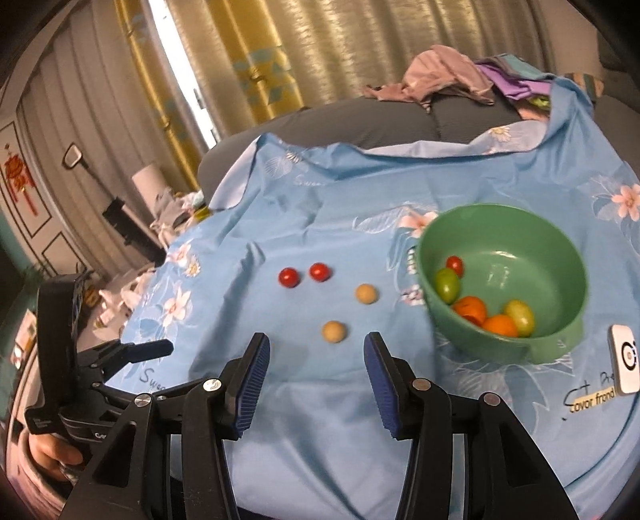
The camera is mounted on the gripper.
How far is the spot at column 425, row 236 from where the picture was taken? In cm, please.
approx. 25.6cm
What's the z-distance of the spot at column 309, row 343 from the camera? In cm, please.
approx. 29.4cm
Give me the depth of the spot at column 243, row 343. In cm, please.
approx. 32.1cm
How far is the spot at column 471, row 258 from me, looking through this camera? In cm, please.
approx. 28.9cm
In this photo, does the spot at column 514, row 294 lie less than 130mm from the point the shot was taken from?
no
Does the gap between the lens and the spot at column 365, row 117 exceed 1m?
no
